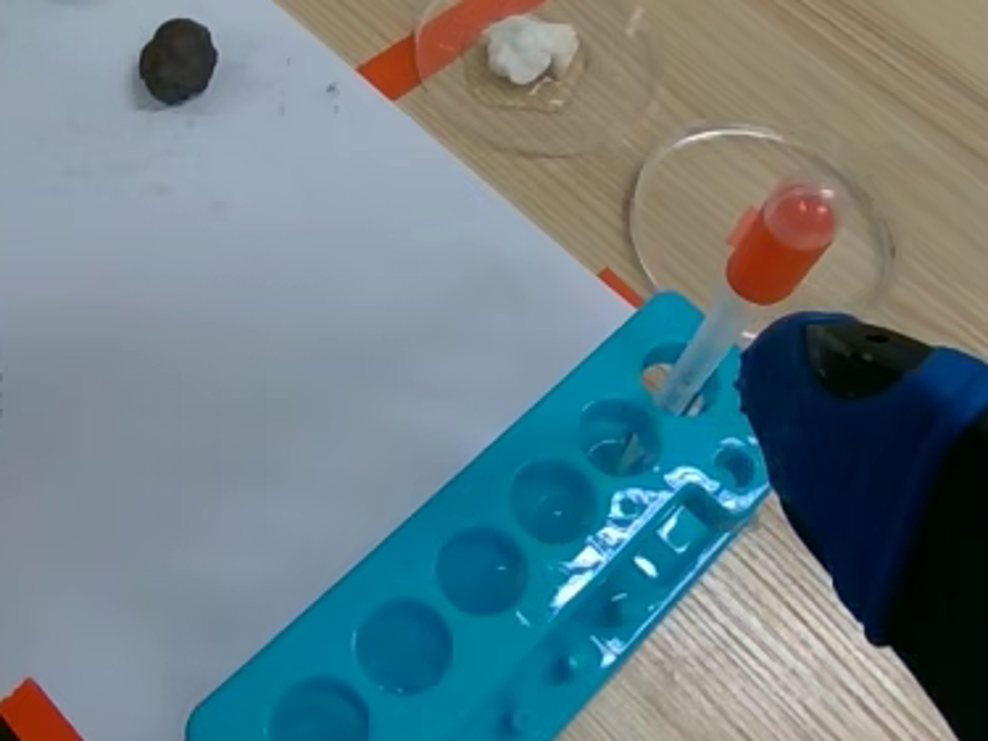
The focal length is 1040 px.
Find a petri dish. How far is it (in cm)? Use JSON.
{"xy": [573, 114], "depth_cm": 37.4}
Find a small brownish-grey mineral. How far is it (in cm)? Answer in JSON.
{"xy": [175, 64], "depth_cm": 34.3}
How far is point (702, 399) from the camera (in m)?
0.241
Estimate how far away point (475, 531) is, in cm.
22.0
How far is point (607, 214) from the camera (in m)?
0.353
